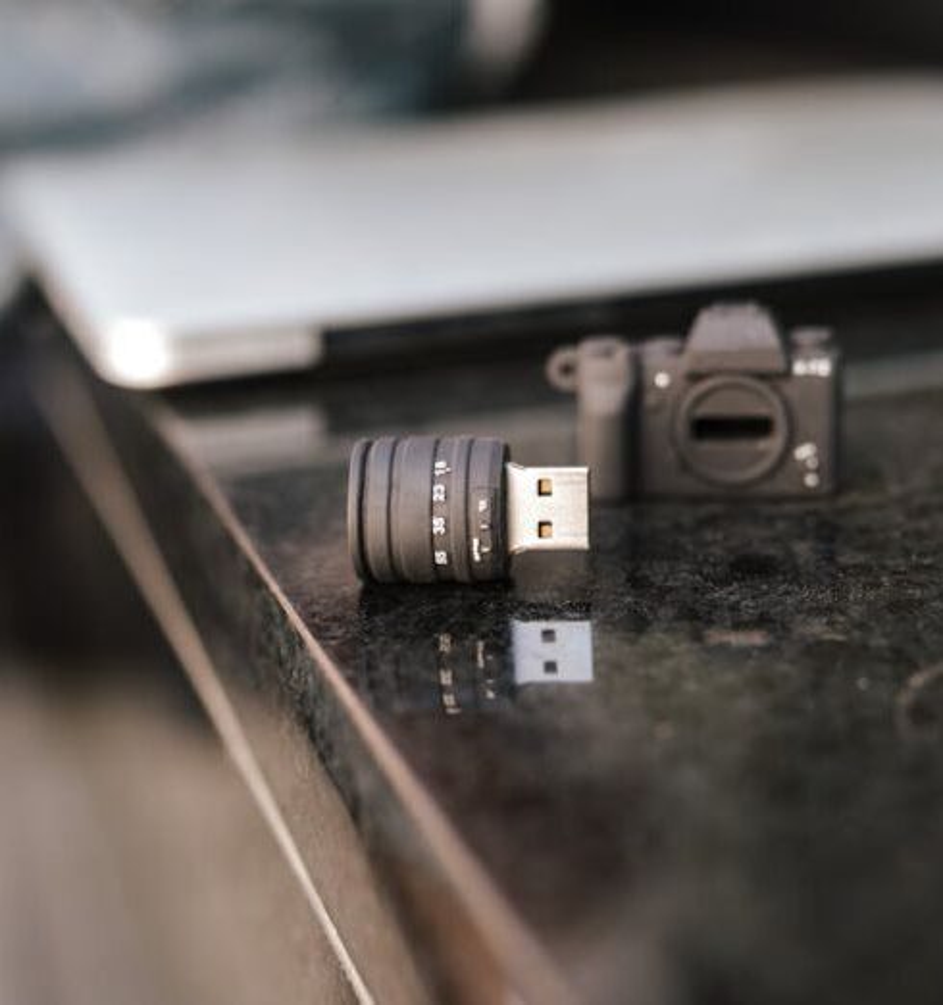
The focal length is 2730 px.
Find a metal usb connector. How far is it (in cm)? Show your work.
Pixel: (547, 509)
Endpoints: (510, 463), (574, 549)
Size in the image = sqrt((574 - 510)**2 + (549 - 463)**2) = 107 px
Actual size ~ 1.6 cm
Depth = focal length * actual size / size in the image = 2730 * 1.6 / 107 = 40.8 cm
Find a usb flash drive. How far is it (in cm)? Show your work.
Pixel: (457, 509)
Endpoints: (349, 509), (587, 509)
Size in the image = 587 - 349 = 238 px
Actual size ~ 3.5 cm
Depth = focal length * actual size / size in the image = 2730 * 3.5 / 238 = 40.1 cm
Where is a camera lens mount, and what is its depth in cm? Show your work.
Pixel: (732, 430)
Endpoints: (674, 438), (788, 422)
Size in the image = sqrt((788 - 674)**2 + (438 - 422)**2) = 115 px
Actual size ~ 1.9 cm
Depth = focal length * actual size / size in the image = 2730 * 1.9 / 115 = 45.1 cm
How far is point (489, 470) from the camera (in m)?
0.401
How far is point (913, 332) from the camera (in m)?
0.552
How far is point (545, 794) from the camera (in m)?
0.348
